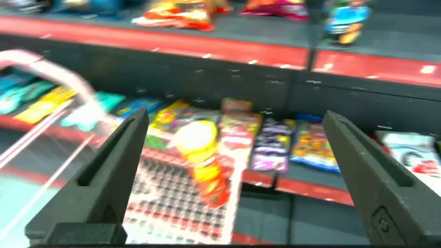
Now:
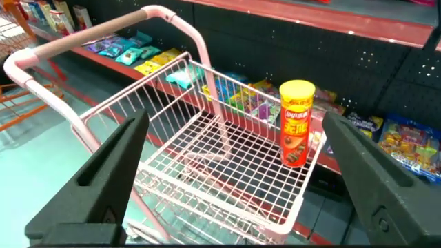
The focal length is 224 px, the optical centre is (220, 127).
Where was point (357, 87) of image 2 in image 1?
[266, 94]
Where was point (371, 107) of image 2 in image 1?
[282, 110]
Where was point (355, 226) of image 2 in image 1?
[298, 220]
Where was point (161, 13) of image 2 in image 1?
[17, 61]
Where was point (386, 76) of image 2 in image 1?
[288, 81]
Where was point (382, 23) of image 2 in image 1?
[263, 51]
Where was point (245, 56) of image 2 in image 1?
[153, 80]
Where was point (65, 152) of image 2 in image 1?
out of view
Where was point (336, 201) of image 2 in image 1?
[275, 200]
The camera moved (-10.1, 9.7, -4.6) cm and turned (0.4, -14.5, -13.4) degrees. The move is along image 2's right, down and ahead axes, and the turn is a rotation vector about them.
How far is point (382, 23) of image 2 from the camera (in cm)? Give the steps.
Same point in image 1: (263, 51)
Lens distortion: small
Without the rotation = (263, 51) rotated by (-0.4, 14.5, 13.4) degrees = (344, 66)
Shift in y = 66 - 23 = 43 px
Pixels from centre = 66 - 127 = -61 px
Depth = (focal length * move down - pixels from centre * move ahead) / shift = (224 * 9.7 - (-61) * (-4.6)) / 43 = (2172.8 - 280.6) / 43 = 1892.2 / 43 = 44.0 cm
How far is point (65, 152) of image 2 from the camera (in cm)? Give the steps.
Same point in image 1: out of view, so can't triangulate
Estimated depth ≈ 147.8 cm
